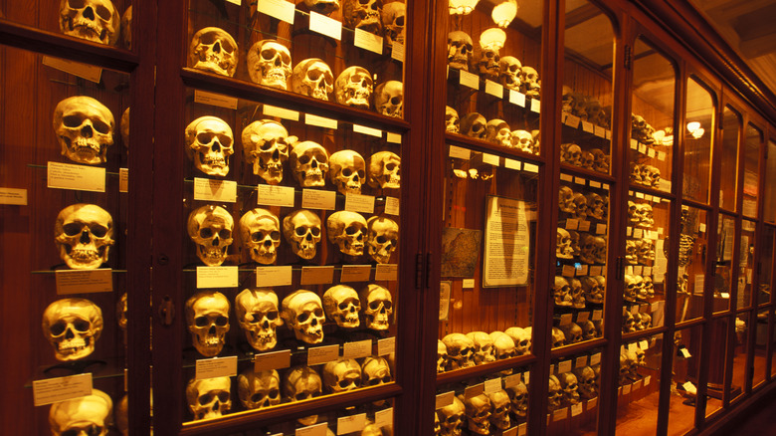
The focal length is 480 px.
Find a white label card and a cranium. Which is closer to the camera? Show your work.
White label card: at (61, 388), depth ≈ 118.3 cm
Cranium: at (207, 322), depth ≈ 142.4 cm
Comparison: 118.3 < 142.4
Closer to the camera: white label card
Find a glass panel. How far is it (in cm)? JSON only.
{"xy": [652, 117], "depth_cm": 274.6}
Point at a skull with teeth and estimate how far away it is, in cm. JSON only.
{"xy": [84, 129], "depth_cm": 129.2}
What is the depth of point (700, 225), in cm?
317.3
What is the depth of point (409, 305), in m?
1.628
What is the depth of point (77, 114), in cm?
129.7
